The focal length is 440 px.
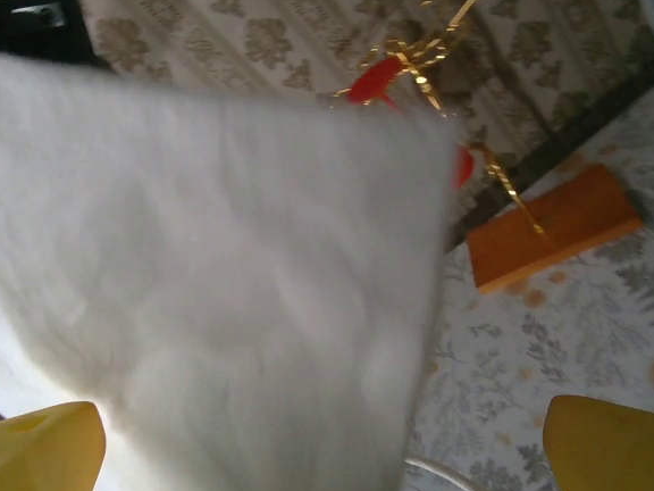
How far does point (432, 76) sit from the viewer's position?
672 millimetres

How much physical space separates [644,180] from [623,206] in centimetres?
6.0

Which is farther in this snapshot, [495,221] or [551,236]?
[495,221]

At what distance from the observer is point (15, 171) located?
122 millimetres

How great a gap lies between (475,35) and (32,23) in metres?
0.623

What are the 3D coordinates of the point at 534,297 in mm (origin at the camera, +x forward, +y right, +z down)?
(573, 267, 67)

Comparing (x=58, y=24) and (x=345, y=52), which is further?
(x=345, y=52)

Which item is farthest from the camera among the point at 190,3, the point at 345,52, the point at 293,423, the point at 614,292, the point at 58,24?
the point at 345,52

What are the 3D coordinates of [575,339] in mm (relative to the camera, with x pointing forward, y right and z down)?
(500, 280, 106)

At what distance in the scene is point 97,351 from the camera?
0.384ft

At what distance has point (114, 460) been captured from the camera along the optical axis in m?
0.114

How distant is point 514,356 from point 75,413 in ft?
1.786

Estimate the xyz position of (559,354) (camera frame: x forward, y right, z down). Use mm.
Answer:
(504, 264, 123)

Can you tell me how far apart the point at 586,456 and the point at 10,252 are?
14.5 cm

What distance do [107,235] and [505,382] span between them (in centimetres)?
51.9

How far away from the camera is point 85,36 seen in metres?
0.182

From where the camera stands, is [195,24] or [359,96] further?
[195,24]

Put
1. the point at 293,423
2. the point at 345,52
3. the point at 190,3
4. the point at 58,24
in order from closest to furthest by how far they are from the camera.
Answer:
1. the point at 293,423
2. the point at 58,24
3. the point at 190,3
4. the point at 345,52

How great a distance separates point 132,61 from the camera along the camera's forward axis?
60.2 cm

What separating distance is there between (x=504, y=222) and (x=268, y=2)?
18.04 inches

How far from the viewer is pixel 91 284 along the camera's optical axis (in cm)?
11.9

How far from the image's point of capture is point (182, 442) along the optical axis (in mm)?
111

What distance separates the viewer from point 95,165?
0.121 meters
